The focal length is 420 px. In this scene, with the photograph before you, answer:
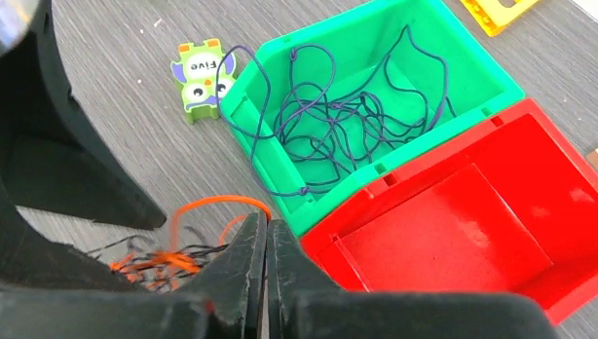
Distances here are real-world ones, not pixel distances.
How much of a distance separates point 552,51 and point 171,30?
367mm

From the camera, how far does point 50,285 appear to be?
12.1cm

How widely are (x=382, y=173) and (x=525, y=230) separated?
155 mm

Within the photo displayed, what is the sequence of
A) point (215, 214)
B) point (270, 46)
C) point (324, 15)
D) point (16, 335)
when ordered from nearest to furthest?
point (16, 335) → point (270, 46) → point (215, 214) → point (324, 15)

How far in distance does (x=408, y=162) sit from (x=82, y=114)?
190 millimetres

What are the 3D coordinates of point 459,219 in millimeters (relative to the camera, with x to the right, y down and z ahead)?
(125, 40, 337)

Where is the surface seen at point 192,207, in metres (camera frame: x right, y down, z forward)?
(-0.082, 0.030, 0.319)

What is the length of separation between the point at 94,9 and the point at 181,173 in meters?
0.193

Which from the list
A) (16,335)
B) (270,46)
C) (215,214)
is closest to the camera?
(16,335)

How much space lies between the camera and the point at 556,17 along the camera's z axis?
44.5cm

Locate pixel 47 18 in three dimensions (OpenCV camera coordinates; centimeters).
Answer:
(-7.4, -4.4, 12.0)

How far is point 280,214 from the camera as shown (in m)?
0.324

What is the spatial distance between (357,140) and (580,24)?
28.1cm

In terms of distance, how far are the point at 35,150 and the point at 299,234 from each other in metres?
0.179

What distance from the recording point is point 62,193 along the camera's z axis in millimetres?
167

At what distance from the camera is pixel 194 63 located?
351mm

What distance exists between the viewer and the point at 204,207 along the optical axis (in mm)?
320

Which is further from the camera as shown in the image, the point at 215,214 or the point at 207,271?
the point at 215,214

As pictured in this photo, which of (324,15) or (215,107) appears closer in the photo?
(215,107)

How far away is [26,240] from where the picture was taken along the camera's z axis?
0.367ft

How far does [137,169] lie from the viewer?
32.7cm

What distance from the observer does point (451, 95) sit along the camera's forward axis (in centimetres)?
33.7

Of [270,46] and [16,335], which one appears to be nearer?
[16,335]
